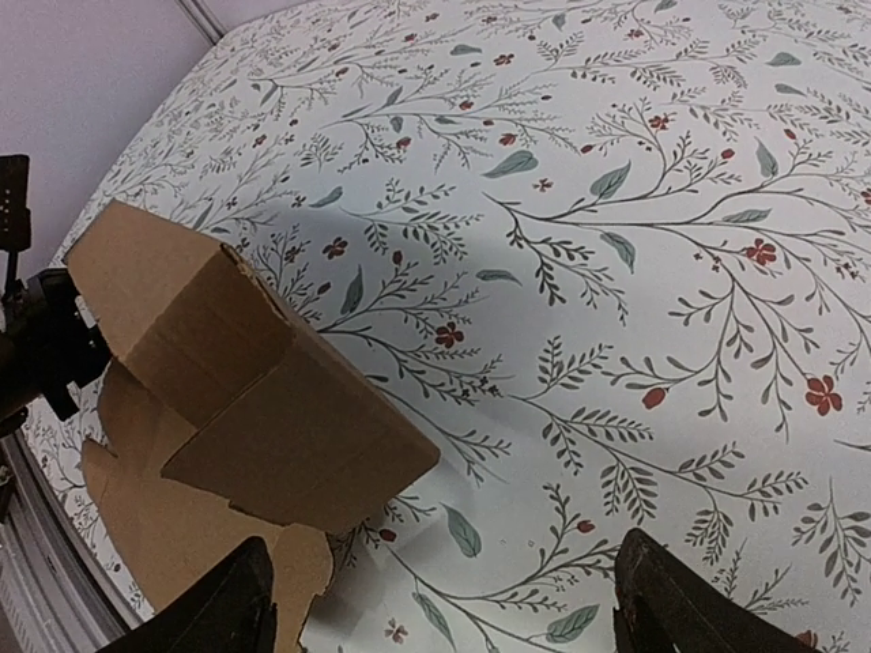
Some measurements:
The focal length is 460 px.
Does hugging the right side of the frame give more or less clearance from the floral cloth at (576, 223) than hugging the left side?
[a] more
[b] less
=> [b]
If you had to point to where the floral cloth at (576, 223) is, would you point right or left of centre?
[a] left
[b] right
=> [b]
